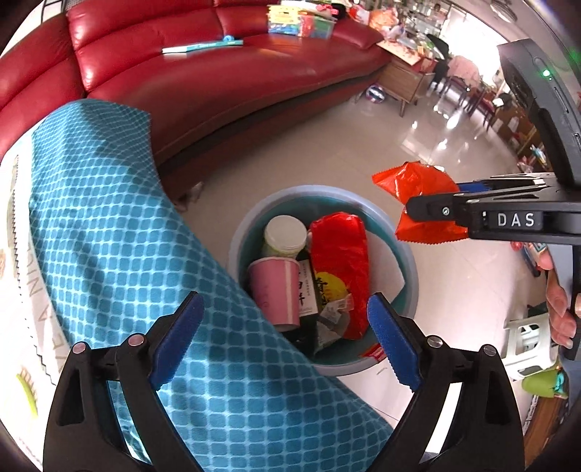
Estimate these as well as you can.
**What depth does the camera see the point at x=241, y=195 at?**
approx. 79.0 centimetres

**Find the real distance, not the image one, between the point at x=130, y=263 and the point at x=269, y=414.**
approx. 14.3 centimetres

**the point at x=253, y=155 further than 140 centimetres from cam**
no

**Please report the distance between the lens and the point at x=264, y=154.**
approx. 90.3 centimetres

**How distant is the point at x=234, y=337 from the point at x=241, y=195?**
approx. 70.3 centimetres

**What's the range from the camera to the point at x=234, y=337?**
approx. 13.0 centimetres

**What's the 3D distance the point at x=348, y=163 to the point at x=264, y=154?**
approx. 38.9 centimetres

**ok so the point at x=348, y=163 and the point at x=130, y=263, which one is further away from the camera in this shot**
the point at x=348, y=163

